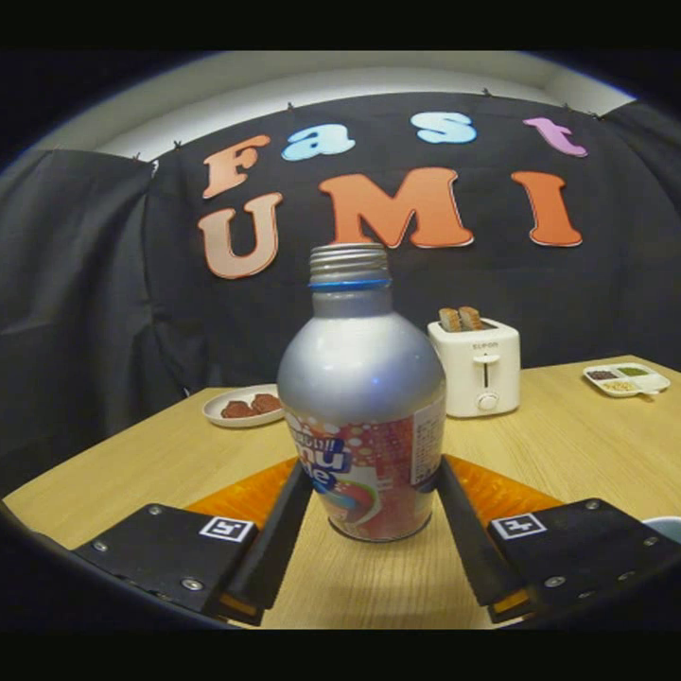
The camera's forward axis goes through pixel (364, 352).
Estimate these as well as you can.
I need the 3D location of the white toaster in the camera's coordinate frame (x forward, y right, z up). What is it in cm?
[41.3, 16.5, 0.0]
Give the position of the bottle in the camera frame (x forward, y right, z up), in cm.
[10.0, 0.0, -0.6]
